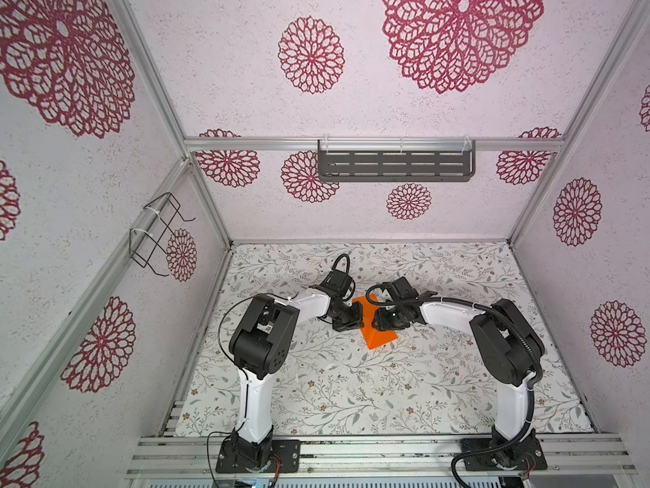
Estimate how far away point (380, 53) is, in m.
0.776
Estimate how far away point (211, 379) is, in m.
0.885
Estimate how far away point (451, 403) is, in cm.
84.3
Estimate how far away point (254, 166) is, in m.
1.022
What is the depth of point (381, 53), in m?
0.775
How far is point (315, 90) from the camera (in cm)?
84.6
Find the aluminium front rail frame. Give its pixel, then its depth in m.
(179, 456), 0.770 m
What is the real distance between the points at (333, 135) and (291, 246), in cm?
47.1
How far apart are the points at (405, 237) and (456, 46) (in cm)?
66.2
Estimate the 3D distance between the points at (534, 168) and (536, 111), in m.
0.205
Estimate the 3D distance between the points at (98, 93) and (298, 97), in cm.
45.5
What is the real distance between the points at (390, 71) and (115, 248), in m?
0.816
